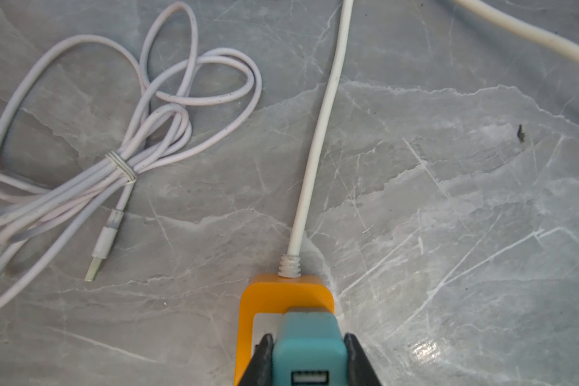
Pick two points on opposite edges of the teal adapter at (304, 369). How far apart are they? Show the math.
Real size ≈ 2.4 cm
Edge pixels: (272, 369), (346, 369)
Size in pixels = 346 − 272 = 74 px
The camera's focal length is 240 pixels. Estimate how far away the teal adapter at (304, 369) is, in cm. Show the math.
Distance = focal length × real size / size in pixels = 240 × 2.4 / 74 = 7.8 cm
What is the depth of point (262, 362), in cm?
7.8
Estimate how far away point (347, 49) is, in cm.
17.8
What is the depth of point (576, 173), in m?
0.183
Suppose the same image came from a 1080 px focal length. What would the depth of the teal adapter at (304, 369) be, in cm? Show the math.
Distance = focal length × real size / size in pixels = 1080 × 2.4 / 74 = 35.0 cm
